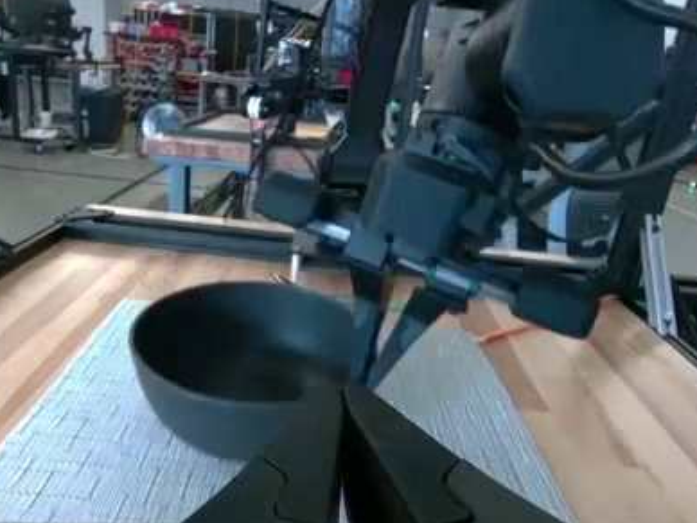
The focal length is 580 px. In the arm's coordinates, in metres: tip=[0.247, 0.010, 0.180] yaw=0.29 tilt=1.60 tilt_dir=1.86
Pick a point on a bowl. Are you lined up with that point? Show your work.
Bowl: at (241, 363)
Going straight down, the gripper lands: below the picture
Error right in the picture ≈ -0.042 m
Error up in the picture ≈ 0.283 m
Picture right, in the arm's axes = (cos(yaw), sin(yaw)) = (cos(0.29), sin(0.29)) = (0.958, 0.286)
Picture up, in the arm's axes = (-sin(yaw), cos(yaw)) = (-0.286, 0.958)
Move = error right × picture right + error up × picture up = -0.042 × (0.958, 0.286) + 0.283 × (-0.286, 0.958) = (-0.121, 0.259) m
New position = tip + move = (0.247, 0.010) + (-0.121, 0.259) = (0.126, 0.269) m
Length of the move = √((-0.121)² + 0.259²) = 0.286 m
Lined up (within 0.02 m)? 0.286 ≥ 0.02, so no
